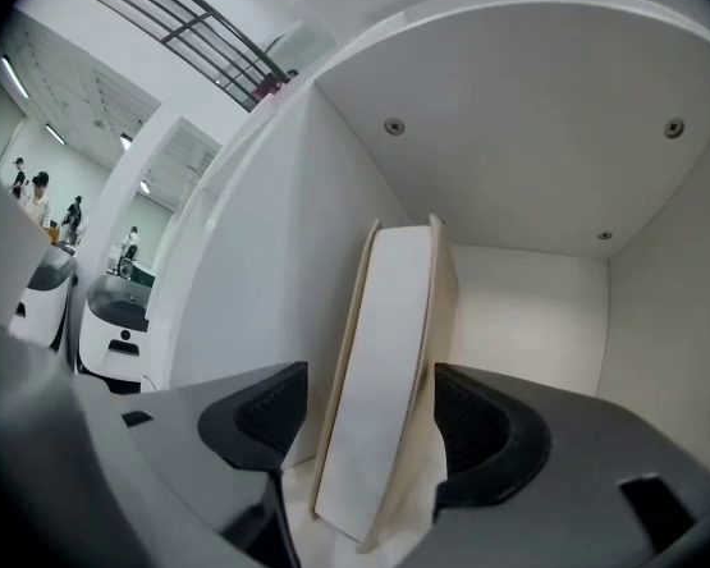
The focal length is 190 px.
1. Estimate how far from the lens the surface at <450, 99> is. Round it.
3 in.
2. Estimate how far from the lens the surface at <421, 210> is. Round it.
8 in.
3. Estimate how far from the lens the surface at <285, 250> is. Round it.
4 in.
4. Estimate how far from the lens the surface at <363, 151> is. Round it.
5 in.
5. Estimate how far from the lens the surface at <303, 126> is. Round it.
4 in.
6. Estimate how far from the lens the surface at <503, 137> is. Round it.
3 in.
